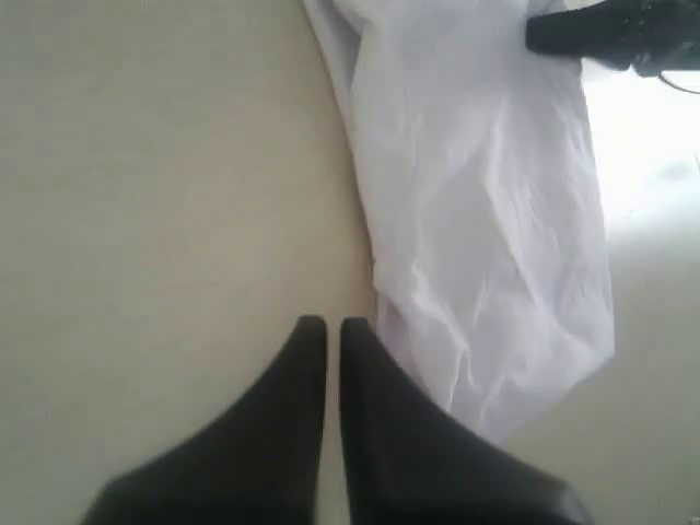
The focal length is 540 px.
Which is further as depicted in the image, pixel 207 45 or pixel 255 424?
pixel 207 45

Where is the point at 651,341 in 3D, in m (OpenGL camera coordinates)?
(0.273, -0.093, -0.489)

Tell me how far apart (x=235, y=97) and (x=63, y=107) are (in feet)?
0.241

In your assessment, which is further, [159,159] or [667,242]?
[667,242]

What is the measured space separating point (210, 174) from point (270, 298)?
2.29 inches

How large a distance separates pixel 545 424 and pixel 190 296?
0.251 metres

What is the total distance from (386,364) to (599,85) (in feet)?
1.788

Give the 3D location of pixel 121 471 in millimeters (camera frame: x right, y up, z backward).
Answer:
(-74, -77, -178)

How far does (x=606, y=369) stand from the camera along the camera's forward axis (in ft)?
1.378

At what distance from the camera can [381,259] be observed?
0.261m

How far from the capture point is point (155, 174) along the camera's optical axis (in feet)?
0.691

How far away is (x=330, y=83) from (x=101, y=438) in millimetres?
198

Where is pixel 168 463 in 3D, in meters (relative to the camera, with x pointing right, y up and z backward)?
(-0.019, -0.025, -0.059)

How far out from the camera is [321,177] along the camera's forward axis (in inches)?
10.53

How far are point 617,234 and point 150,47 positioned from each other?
0.429 m

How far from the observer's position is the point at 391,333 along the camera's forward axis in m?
0.259

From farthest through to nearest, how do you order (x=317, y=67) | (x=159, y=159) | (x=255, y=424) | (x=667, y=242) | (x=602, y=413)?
(x=667, y=242) > (x=602, y=413) > (x=317, y=67) > (x=159, y=159) > (x=255, y=424)

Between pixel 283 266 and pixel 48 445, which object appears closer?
pixel 48 445

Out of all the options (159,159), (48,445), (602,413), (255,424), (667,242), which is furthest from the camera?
(667,242)

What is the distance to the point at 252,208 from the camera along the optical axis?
236 mm

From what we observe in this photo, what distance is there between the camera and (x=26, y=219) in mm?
178

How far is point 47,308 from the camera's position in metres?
0.175

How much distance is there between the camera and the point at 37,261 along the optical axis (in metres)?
0.177
